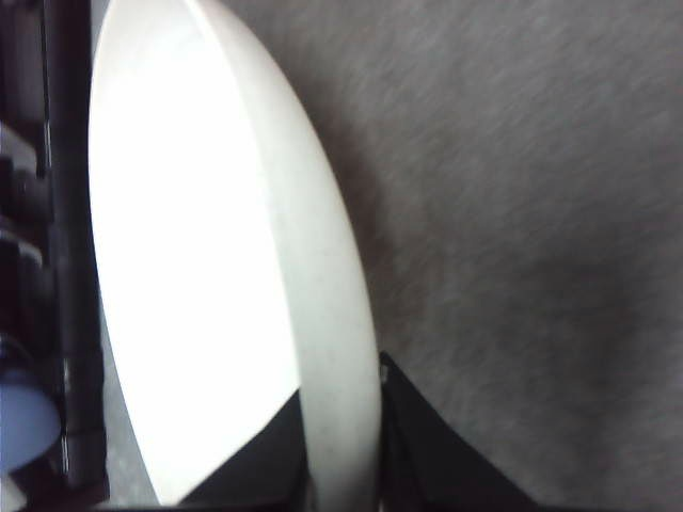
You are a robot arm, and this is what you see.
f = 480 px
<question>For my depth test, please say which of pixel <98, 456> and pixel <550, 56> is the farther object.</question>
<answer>pixel <98, 456></answer>
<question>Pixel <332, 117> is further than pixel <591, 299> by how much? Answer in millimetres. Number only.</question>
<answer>41</answer>
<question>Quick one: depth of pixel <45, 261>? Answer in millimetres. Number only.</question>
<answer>261</answer>
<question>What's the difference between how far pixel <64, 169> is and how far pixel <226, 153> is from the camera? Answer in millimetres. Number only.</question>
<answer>71</answer>
